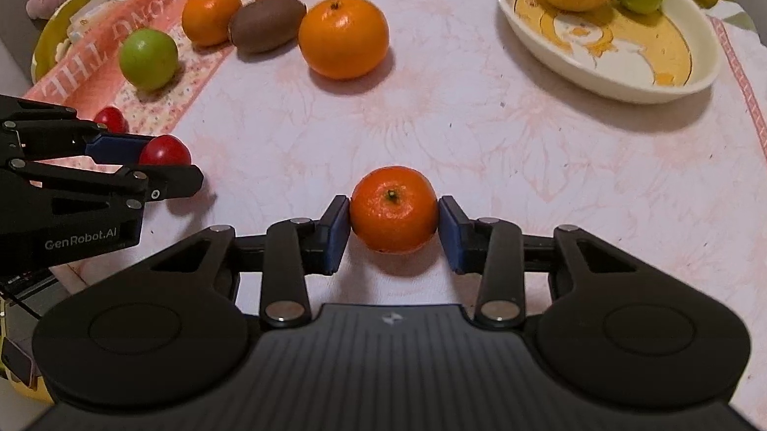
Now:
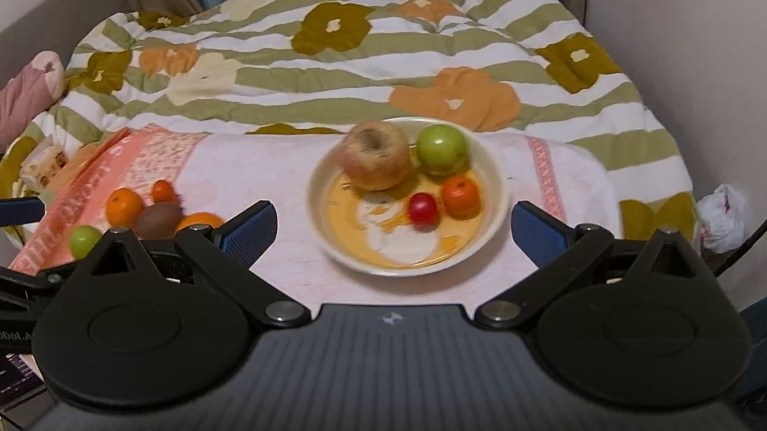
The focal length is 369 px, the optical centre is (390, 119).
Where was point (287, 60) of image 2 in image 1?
out of view
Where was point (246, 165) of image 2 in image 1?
out of view
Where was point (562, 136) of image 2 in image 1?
hidden
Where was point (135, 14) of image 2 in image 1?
out of view
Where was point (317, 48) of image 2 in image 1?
out of view
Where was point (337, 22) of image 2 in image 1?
out of view
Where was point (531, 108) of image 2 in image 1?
hidden
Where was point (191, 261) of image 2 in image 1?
on the gripper
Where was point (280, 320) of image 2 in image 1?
on the gripper
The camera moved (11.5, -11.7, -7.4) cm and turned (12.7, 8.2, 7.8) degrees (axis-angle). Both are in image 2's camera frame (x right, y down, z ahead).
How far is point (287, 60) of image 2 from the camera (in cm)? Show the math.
In image 1: out of view, so can't triangulate
Depth by eye ~ 98.6 cm
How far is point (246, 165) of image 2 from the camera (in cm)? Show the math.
In image 1: out of view, so can't triangulate
Depth by eye ~ 43.5 cm
